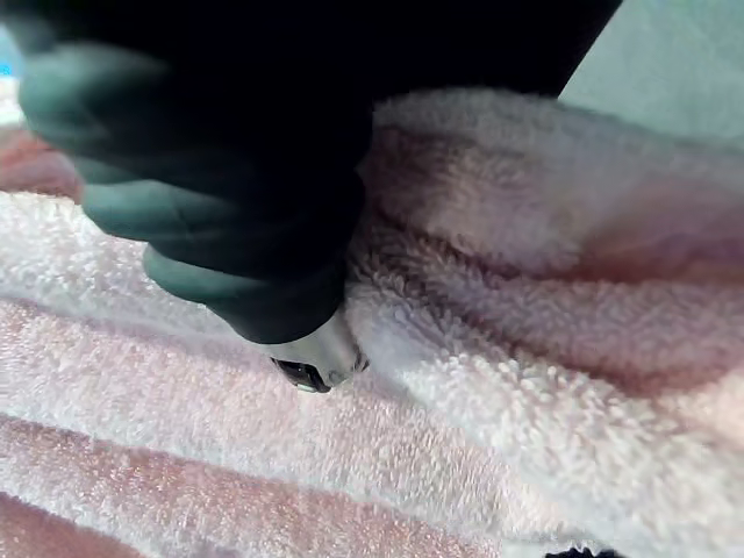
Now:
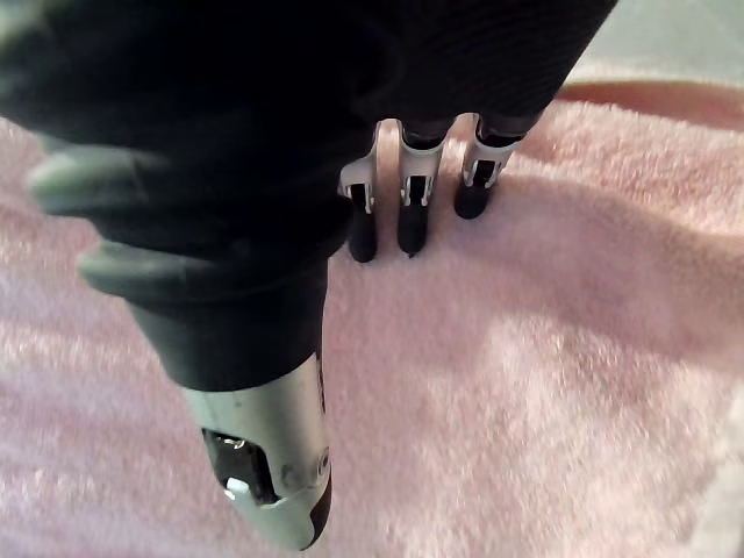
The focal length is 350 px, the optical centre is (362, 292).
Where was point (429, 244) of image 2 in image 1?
out of view
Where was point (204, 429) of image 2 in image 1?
on the gripper
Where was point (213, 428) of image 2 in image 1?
on the gripper
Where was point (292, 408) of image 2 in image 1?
on the gripper
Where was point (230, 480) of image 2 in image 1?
on the gripper
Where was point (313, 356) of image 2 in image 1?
on the gripper
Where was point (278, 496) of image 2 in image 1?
on the gripper
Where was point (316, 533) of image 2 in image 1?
on the gripper
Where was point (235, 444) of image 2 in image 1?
on the gripper
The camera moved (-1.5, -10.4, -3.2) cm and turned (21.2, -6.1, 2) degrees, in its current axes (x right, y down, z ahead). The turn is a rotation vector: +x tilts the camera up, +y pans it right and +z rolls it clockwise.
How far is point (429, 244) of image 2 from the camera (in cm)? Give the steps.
In image 1: out of view, so can't triangulate
Estimated depth: about 17.0 cm
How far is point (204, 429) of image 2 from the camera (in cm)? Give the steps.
In image 1: it moves with the camera, so can't triangulate
Estimated depth: about 6.3 cm
